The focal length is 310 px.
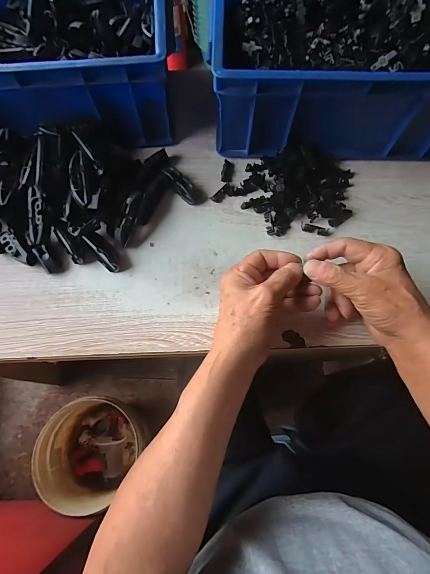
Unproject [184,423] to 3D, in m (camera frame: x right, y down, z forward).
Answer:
(-0.028, 0.126, 0.289)

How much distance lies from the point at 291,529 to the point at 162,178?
43.4cm

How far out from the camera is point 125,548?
271mm

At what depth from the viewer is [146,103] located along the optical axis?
1.300 feet

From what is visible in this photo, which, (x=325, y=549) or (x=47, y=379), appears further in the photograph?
(x=47, y=379)

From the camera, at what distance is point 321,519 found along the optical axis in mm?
324

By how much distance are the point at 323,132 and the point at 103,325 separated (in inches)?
14.56

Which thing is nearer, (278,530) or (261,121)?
(278,530)

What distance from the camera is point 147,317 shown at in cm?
37.2

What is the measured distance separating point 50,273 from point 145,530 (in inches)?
11.52

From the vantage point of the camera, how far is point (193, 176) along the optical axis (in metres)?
0.440

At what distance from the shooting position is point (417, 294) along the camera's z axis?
0.291 metres

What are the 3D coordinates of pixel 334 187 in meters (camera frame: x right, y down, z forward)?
(0.163, -0.136, 0.427)

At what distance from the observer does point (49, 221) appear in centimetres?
38.4

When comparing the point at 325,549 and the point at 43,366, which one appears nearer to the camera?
the point at 325,549

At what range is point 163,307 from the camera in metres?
0.375

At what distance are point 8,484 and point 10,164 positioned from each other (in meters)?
1.009

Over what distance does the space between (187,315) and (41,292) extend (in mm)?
180

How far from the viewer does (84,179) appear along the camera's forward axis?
37.0cm

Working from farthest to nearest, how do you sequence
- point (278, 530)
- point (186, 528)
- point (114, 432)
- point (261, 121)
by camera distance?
point (114, 432) > point (261, 121) > point (278, 530) > point (186, 528)

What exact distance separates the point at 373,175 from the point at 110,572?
53.5 cm

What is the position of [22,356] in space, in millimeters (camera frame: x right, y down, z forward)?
(-215, 77, 349)

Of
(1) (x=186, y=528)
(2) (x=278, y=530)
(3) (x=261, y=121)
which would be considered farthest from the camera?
(3) (x=261, y=121)
